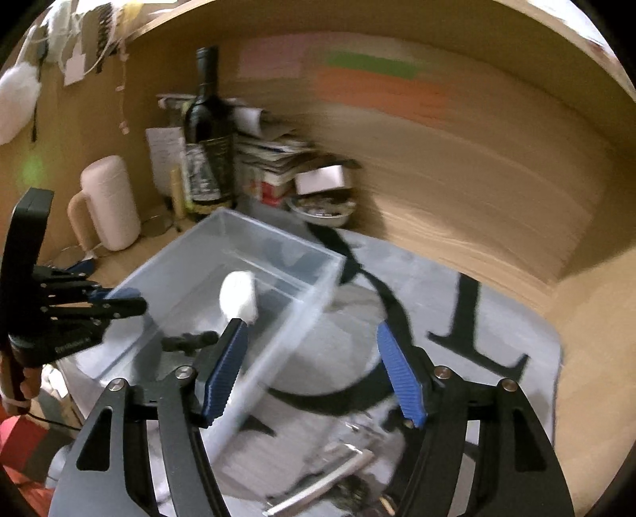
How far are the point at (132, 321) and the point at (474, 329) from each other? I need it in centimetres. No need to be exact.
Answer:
43
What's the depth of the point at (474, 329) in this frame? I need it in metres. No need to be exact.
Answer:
0.27
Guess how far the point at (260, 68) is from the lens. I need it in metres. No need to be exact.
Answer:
0.35
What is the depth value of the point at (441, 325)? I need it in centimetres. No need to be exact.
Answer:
28
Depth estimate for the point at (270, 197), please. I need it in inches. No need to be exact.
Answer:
15
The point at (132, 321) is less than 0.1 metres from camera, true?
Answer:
No
